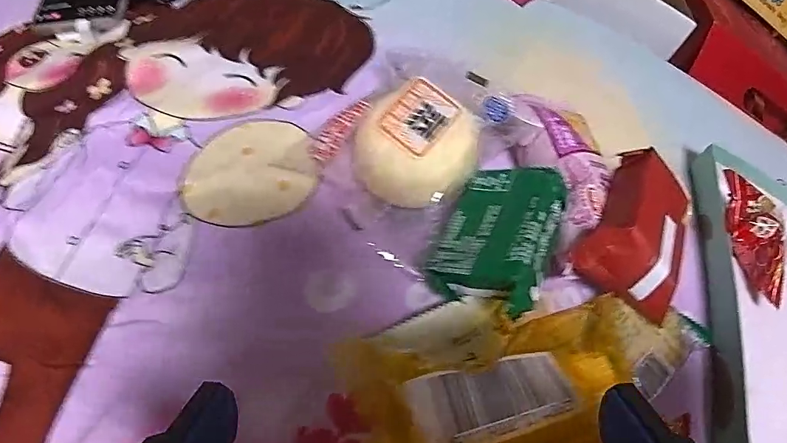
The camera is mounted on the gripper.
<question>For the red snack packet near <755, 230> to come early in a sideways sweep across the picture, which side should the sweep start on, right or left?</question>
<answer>right</answer>
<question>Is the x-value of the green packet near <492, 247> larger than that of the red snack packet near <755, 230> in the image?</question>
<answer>no</answer>
